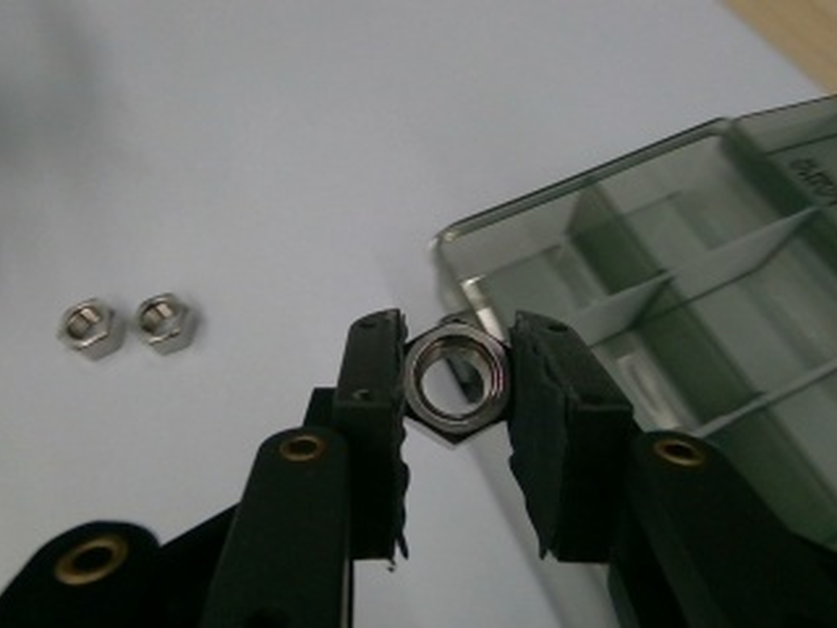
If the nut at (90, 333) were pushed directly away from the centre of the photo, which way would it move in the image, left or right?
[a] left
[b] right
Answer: [a]
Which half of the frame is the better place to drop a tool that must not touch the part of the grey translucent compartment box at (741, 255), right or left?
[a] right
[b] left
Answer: [b]
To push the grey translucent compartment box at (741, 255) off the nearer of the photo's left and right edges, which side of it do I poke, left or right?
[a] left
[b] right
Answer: [a]
